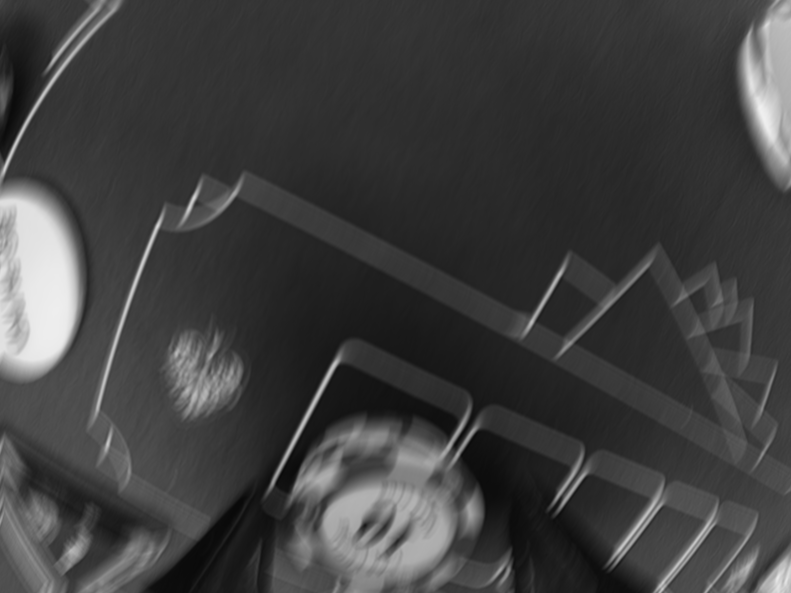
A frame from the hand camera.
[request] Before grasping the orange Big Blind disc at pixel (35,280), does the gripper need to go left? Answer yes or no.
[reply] yes
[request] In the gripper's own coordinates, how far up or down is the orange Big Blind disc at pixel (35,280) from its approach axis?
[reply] Jog 5 centimeters up.
